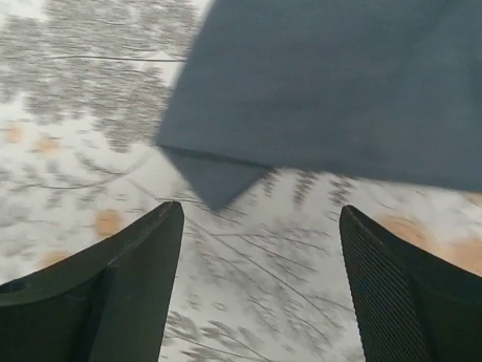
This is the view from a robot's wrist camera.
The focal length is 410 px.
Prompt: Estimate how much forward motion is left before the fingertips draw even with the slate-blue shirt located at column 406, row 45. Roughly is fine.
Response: 9 cm

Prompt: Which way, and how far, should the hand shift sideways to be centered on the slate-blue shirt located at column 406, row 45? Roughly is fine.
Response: right: 7 cm

